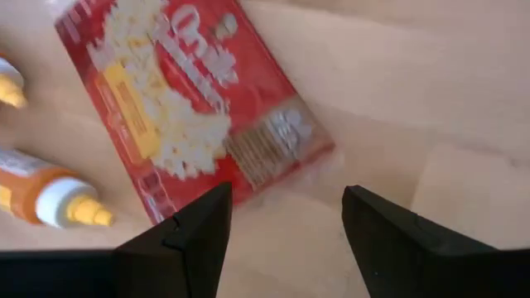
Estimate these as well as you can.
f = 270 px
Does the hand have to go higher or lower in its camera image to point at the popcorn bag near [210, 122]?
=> up
